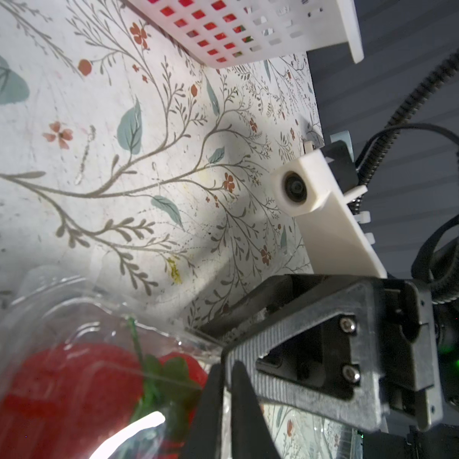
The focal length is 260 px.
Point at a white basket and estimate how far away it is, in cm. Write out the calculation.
Position in the image: (230, 32)
Endpoints: (169, 34), (359, 34)
Size in the image = 359 - 169 = 190 px
Real size ≈ 11.3 cm
Distance from the camera = focal length × real size / size in the image = 260 × 11.3 / 190 = 15.5 cm
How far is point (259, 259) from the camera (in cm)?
23.1
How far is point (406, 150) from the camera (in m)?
0.530
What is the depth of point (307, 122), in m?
0.454
